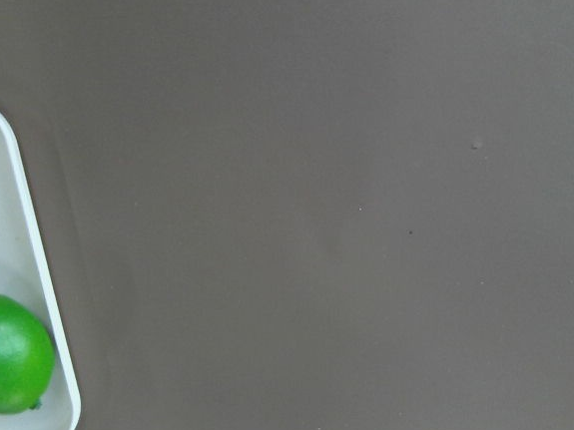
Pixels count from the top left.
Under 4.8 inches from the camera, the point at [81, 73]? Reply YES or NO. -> NO
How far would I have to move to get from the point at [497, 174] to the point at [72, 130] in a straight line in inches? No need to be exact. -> ~10 inches
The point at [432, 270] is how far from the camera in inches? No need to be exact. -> Depth: 11 inches.
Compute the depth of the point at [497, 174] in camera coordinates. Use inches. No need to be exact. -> Roughly 10 inches.
